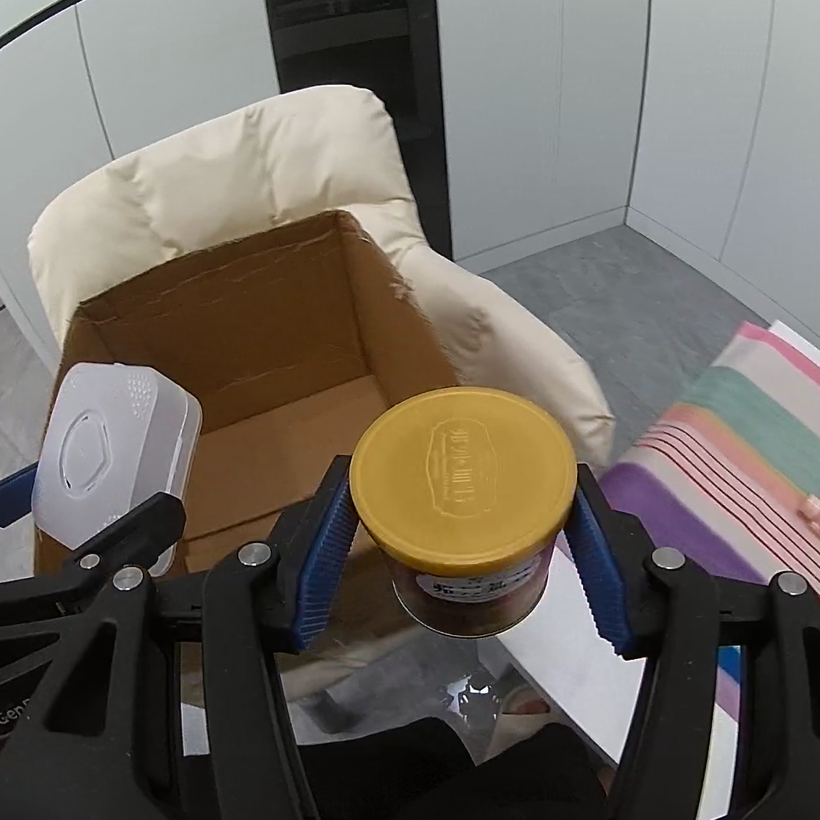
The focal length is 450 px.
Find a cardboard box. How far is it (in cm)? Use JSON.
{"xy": [296, 333], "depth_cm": 45.0}
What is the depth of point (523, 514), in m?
0.09
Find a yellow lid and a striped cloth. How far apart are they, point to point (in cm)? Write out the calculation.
Yellow lid: at (461, 478), depth ≈ 10.1 cm
Striped cloth: at (718, 478), depth ≈ 36.2 cm
Difference across the image ≈ 26.3 cm
Depth difference = 36.2 − 10.1 = 26.1 cm
Distance = √(difference across the image² + depth difference²) = √(26.3² + 26.1²) = 37.1 cm
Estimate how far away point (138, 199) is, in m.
0.43
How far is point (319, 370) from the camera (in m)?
0.49
